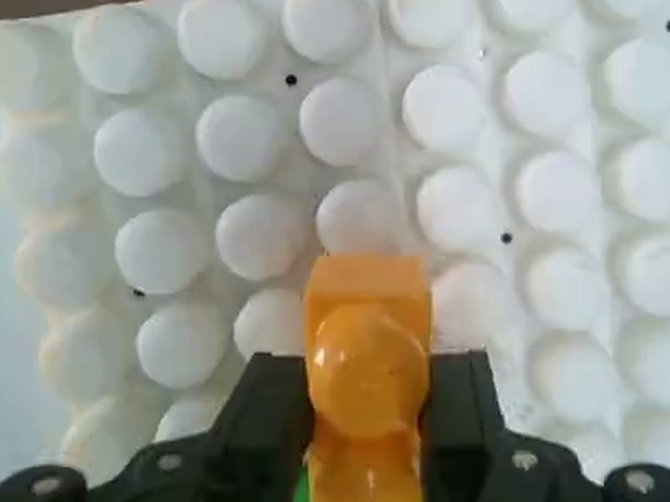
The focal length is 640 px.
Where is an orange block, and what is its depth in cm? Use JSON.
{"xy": [367, 301], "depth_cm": 13.0}
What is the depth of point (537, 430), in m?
0.218
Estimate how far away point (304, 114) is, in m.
0.194
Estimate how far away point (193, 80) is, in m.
0.196
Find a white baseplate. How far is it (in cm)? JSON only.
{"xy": [540, 119], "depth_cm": 19.7}
